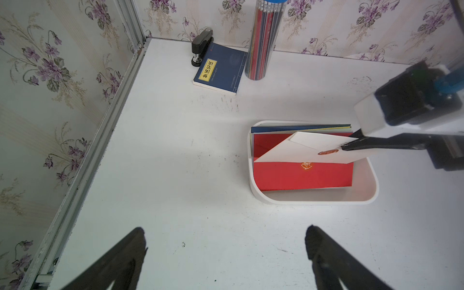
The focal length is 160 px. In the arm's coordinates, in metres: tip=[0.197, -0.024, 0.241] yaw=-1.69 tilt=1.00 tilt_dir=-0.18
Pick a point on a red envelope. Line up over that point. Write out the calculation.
Red envelope: pixel (301, 178)
Where the gripper would land: (217, 240)
Error right in the image: about 0.163 m
Error up in the image: about 0.102 m
Image right, in the arm's axes = (cos(yaw), sin(yaw)) = (cos(-1.69), sin(-1.69)) = (-0.119, -0.993)
Image up, in the arm's axes = (-sin(yaw), cos(yaw)) = (0.993, -0.119)
Move = error right * image right + error up * image up = 0.163 * (-0.119, -0.993) + 0.102 * (0.993, -0.119) = (0.082, -0.174) m
Goal = tip + move = (0.197, -0.024) + (0.082, -0.174) = (0.279, -0.198) m
Length of the move = sqrt(0.082^2 + (-0.174)^2) = 0.192 m
Lined up before moving (within 0.02 m)? 0.192 >= 0.02, so no
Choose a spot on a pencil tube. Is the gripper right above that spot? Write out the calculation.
Pencil tube: pixel (261, 45)
Where the gripper would land: (217, 240)
Error right in the image: about 0.091 m
Error up in the image: about 0.394 m
Image right, in the arm's axes = (cos(yaw), sin(yaw)) = (cos(-1.69), sin(-1.69)) = (-0.119, -0.993)
Image up, in the arm's axes = (-sin(yaw), cos(yaw)) = (0.993, -0.119)
Move = error right * image right + error up * image up = 0.091 * (-0.119, -0.993) + 0.394 * (0.993, -0.119) = (0.380, -0.137) m
Goal = tip + move = (0.197, -0.024) + (0.380, -0.137) = (0.577, -0.161) m
Length of the move = sqrt(0.380^2 + (-0.137)^2) = 0.404 m
Lined up (within 0.02 m)? 0.404 >= 0.02, so no
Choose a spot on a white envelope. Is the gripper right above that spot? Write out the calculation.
White envelope: pixel (301, 151)
Where the gripper would land: (217, 240)
Error right in the image: about 0.127 m
Error up in the image: about 0.116 m
Image right, in the arm's axes = (cos(yaw), sin(yaw)) = (cos(-1.69), sin(-1.69)) = (-0.119, -0.993)
Image up, in the arm's axes = (-sin(yaw), cos(yaw)) = (0.993, -0.119)
Move = error right * image right + error up * image up = 0.127 * (-0.119, -0.993) + 0.116 * (0.993, -0.119) = (0.100, -0.140) m
Goal = tip + move = (0.197, -0.024) + (0.100, -0.140) = (0.297, -0.164) m
Length of the move = sqrt(0.100^2 + (-0.140)^2) = 0.172 m
Lined up (within 0.02 m)? 0.172 >= 0.02, so no
